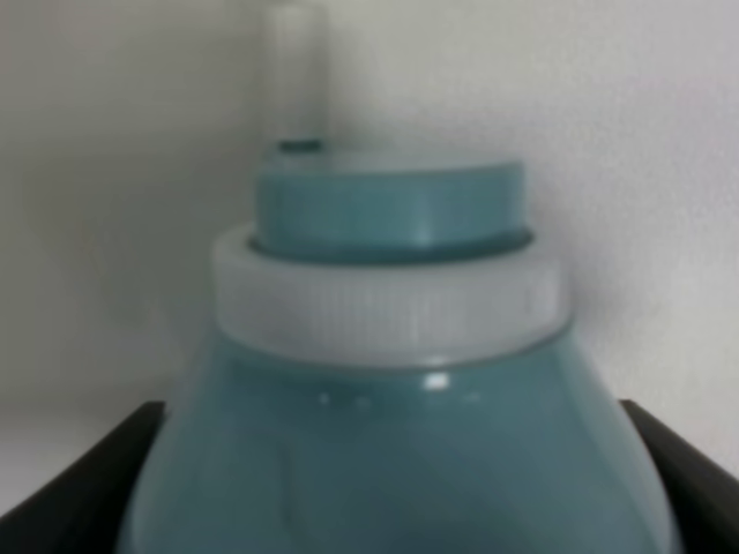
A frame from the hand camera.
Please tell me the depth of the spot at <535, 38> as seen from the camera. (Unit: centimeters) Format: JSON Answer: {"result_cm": 12.3}
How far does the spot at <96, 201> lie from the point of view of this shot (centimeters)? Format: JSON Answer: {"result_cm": 12.9}
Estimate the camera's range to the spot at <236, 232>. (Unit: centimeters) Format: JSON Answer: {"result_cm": 13.1}
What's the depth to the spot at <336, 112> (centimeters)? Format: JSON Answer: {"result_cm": 12.6}
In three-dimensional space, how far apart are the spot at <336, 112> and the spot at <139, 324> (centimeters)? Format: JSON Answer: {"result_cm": 5.6}
